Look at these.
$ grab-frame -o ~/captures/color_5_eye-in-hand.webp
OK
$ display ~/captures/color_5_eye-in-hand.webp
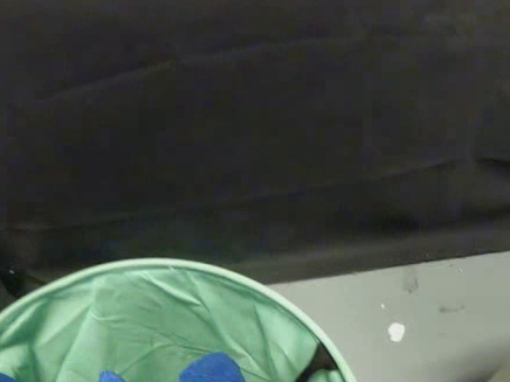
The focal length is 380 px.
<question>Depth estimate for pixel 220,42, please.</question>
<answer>63.0 cm</answer>
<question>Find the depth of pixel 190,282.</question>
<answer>39.1 cm</answer>
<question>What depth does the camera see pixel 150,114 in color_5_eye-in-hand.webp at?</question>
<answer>70.3 cm</answer>
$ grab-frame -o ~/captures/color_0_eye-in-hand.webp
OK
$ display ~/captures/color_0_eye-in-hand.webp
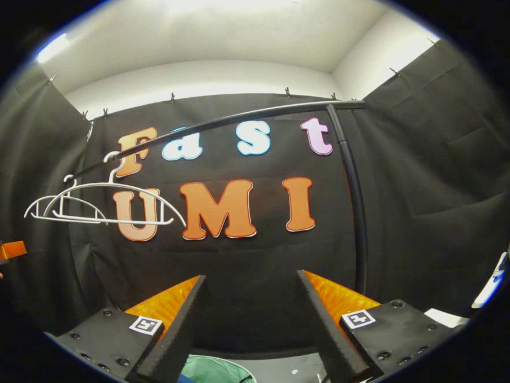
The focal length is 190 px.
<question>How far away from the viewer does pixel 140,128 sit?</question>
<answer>98.6 cm</answer>
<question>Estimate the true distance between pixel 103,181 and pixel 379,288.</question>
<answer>189.7 cm</answer>
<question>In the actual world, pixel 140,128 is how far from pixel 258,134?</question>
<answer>78.0 cm</answer>
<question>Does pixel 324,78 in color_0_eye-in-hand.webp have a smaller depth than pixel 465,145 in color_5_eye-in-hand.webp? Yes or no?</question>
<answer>No</answer>
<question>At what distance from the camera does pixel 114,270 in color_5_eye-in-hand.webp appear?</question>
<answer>38.4 cm</answer>
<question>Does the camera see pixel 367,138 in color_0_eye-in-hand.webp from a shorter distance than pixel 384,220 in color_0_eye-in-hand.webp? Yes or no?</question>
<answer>No</answer>
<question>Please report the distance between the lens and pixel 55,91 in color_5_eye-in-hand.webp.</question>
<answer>64.0 cm</answer>
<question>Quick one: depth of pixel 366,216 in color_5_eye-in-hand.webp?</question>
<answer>94.6 cm</answer>
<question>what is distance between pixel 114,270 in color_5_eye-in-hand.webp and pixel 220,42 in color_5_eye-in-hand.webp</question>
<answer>48.4 cm</answer>
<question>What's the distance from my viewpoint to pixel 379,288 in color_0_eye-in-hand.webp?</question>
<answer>88.9 cm</answer>
